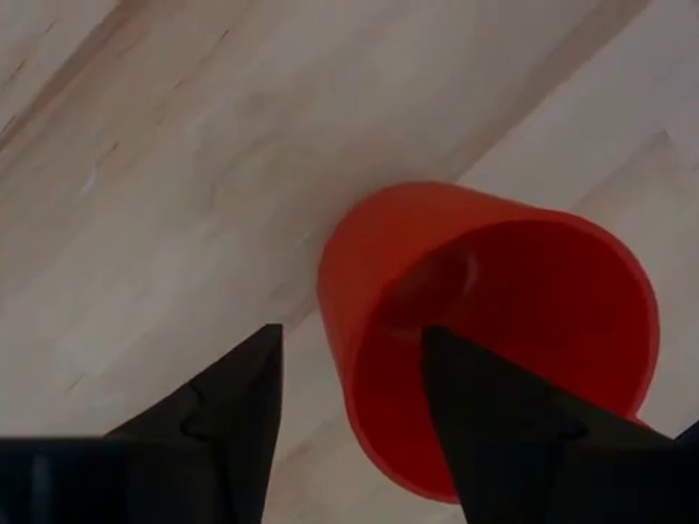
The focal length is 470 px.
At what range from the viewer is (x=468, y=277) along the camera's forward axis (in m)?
0.21

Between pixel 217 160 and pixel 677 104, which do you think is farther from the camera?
pixel 677 104

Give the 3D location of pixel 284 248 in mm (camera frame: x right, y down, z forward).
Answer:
(-28, -6, 201)

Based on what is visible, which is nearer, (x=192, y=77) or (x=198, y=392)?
(x=198, y=392)

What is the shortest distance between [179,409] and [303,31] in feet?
0.52

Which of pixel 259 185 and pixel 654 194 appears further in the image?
pixel 654 194

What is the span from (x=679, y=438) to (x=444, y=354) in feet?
0.85

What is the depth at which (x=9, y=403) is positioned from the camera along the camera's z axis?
0.20m

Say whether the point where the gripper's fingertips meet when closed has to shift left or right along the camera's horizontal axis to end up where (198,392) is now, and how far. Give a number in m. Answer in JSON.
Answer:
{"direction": "left", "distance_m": 0.024}

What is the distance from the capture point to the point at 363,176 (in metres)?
0.20

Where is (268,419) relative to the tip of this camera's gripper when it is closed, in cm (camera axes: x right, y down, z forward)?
(-1.7, 0.9, -2.4)

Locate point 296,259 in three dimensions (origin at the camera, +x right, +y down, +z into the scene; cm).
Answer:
(-2.3, -0.1, 20.3)

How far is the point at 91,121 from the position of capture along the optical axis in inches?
6.79

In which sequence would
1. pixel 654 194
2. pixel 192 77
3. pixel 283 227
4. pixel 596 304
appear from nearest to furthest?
pixel 596 304
pixel 192 77
pixel 283 227
pixel 654 194

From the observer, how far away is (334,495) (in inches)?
9.60

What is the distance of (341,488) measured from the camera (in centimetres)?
24.3

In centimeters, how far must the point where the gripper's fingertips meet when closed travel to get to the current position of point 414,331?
11.4

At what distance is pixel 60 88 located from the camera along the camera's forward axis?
167mm

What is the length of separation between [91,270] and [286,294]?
82 millimetres

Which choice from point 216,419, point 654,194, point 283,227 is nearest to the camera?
point 216,419

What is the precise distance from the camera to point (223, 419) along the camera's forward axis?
61mm

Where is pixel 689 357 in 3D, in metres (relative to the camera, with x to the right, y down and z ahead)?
(0.177, 0.050, 0.257)

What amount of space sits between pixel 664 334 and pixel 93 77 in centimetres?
28.8

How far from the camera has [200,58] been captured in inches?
6.84

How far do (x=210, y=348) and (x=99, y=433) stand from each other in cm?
6.7

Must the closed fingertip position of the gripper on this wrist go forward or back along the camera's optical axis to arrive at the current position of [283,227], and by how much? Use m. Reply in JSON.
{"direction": "forward", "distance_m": 0.089}

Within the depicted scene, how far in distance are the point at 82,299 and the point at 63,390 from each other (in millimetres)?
46
